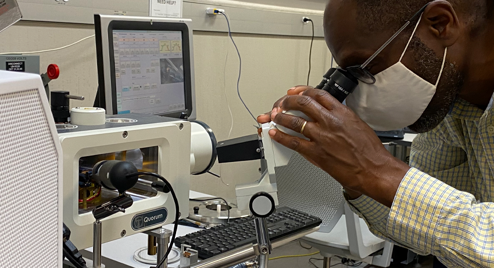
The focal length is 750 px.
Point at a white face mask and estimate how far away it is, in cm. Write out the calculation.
Pixel: (393, 97)
Edges: (359, 115), (445, 59)
Size in the image = sqrt((445 - 359)^2 + (115 - 59)^2) = 103 px
Physical size ≈ 16.1 cm
Distance = focal length * physical size / size in the image = 750 * 16.1 / 103 = 117.2 cm
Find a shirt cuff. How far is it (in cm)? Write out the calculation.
Pixel: (417, 210)
Edges: (410, 245), (425, 173)
Size in the image = sqrt((425 - 410)^2 + (245 - 173)^2) = 74 px
Physical size ≈ 10.6 cm
Distance = focal length * physical size / size in the image = 750 * 10.6 / 74 = 107.4 cm
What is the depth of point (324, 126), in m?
1.07
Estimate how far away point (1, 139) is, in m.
0.81
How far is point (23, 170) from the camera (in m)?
0.84
